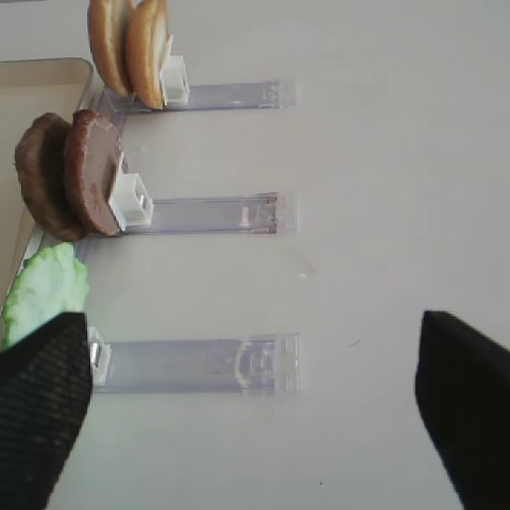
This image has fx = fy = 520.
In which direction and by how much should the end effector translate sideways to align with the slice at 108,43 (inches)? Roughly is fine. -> Just about 4 in to the left.
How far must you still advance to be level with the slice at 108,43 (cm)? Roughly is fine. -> Roughly 30 cm.
